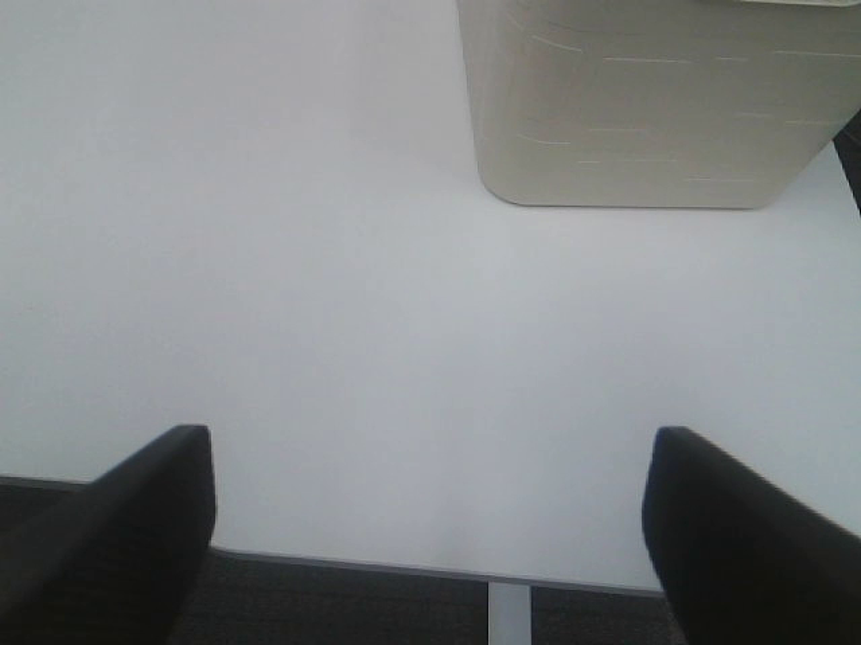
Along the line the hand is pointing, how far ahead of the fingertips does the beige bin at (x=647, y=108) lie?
0.282 m

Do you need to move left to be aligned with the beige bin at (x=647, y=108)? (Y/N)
N

